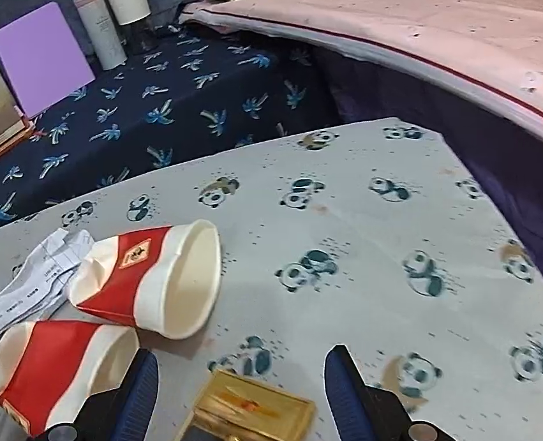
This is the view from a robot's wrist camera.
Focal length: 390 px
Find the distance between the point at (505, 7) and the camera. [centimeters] about 51.1 centimeters
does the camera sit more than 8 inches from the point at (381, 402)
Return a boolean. false
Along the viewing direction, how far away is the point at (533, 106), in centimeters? about 28.6 centimeters
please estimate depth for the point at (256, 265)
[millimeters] about 254 millimeters
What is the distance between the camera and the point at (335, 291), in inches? about 9.0 inches
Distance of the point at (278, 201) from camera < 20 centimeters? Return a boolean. false
